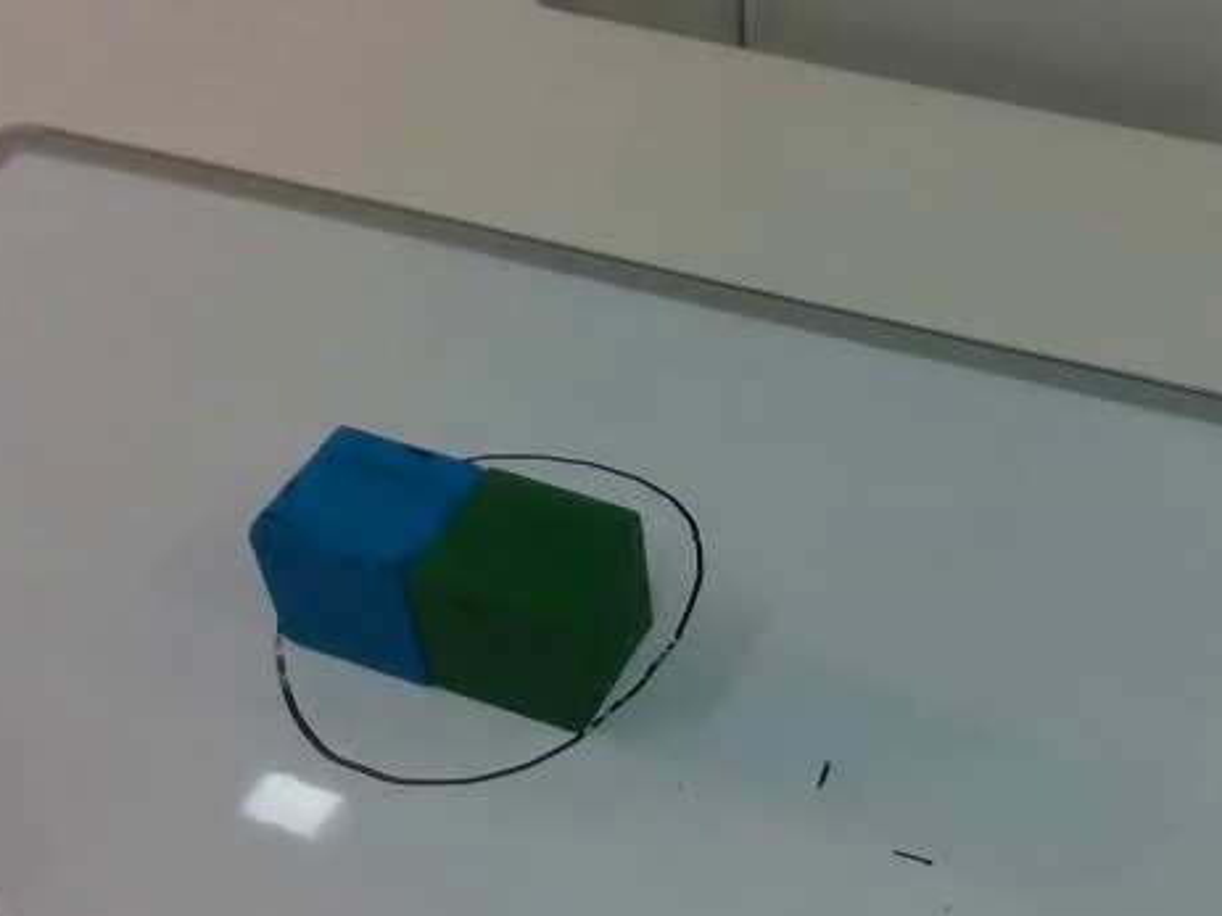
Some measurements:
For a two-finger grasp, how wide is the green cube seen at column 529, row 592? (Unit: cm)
6.9 cm.
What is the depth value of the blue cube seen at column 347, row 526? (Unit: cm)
44.7 cm.
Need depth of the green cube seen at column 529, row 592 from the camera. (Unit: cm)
43.5 cm.
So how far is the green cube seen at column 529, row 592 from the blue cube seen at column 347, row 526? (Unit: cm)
5.7 cm.
